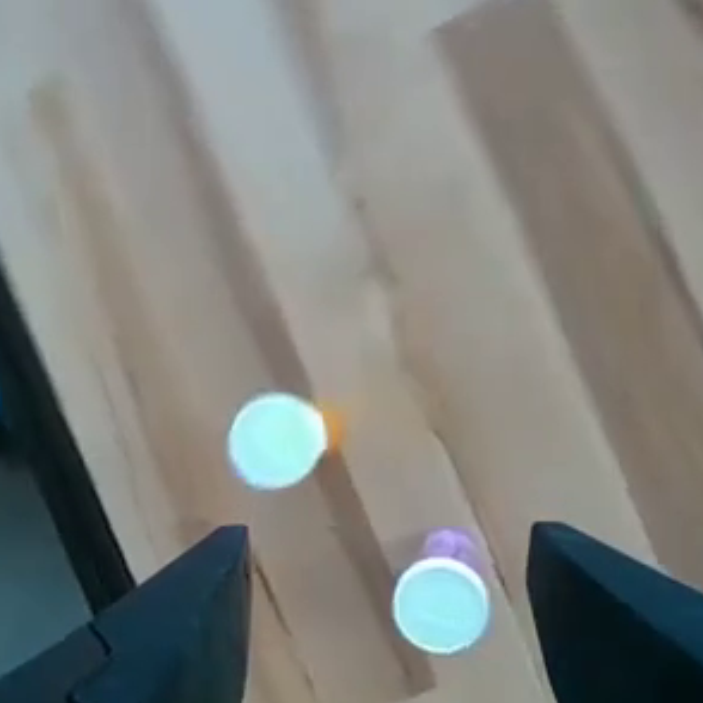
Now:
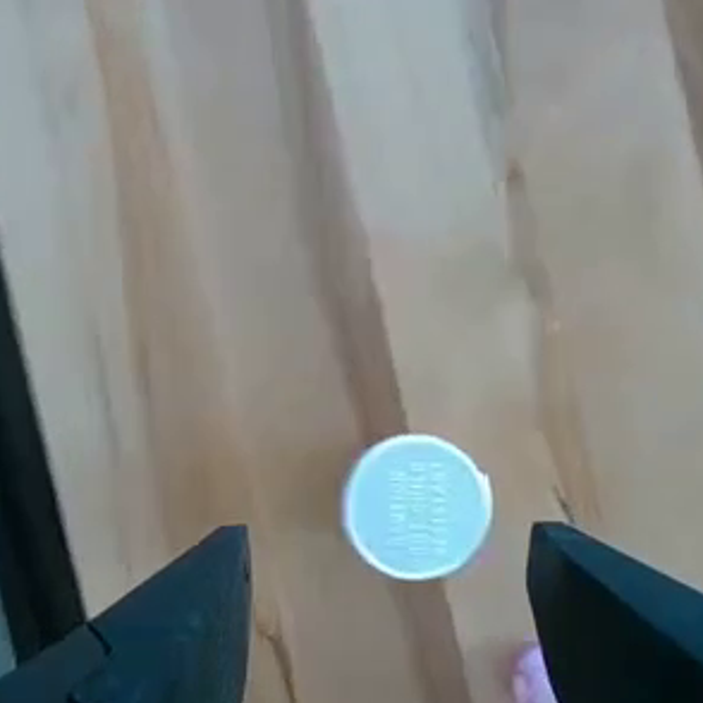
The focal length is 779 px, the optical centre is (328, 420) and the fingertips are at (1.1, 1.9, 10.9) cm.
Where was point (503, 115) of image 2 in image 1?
[342, 157]
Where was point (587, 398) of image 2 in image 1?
[438, 353]
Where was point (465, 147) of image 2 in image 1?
[316, 182]
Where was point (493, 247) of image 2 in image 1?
[354, 260]
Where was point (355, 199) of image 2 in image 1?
[242, 223]
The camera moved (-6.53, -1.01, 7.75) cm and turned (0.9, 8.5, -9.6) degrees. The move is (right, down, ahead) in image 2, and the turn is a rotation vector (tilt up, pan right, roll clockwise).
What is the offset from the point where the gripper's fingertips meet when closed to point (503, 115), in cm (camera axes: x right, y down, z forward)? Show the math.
Same point in image 1: (342, 157)
Lens distortion: small
Corrected for the turn = (342, 157) rotated by (-0.9, -8.5, 9.6) degrees = (269, 166)
Parallax in x = 269 - 503 = -234 px
Pixels from centre = 269 - 328 = -59 px
Depth = (focal length * move right - pixels from centre * move ahead) / parallax = (779 * (-6.53) - (-59) * 7.75) / (-234) = (-5086.87 - (-457.25)) / (-234) = -4629.62 / (-234) = 19.8 cm
Right of the camera = (x - centre x) * depth / focal length = (503 - 328) * 19.8 / 779 = 4.4 cm
Down from the camera = (y - centre y) * depth / focal length = (115 - 420) * 19.8 / 779 = -7.8 cm
From the fingertips = (right, down, depth) - fingertips = (4.4, -7.8, 19.8) - (1.1, 1.9, 10.9) = (3.3, -9.7, 8.9) cm
Would the fingertips close on that exact spot? no
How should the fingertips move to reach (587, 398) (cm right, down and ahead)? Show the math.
Same point in image 1: (438, 353)
Lens distortion: small
Corrected for the turn = (438, 353) rotated by (-0.9, -8.5, 9.6) degrees = (331, 375)
Parallax in x = 331 - 587 = -256 px
Pixels from centre = 331 - 328 = 3 px
Depth = (focal length * move right - pixels from centre * move ahead) / parallax = (779 * (-6.53) - 3 * 7.75) / (-256) = (-5086.87 - 23.25) / (-256) = -5110.12 / (-256) = 20.0 cm
Right of the camera = (x - centre x) * depth / focal length = (587 - 328) * 20.0 / 779 = 6.6 cm
Down from the camera = (y - centre y) * depth / focal length = (398 - 420) * 20.0 / 779 = -0.6 cm
From the fingertips = (right, down, depth) - fingertips = (6.6, -0.6, 20.0) - (1.1, 1.9, 10.9) = (5.5, -2.5, 9.1) cm
Would the fingertips close on that exact spot? no
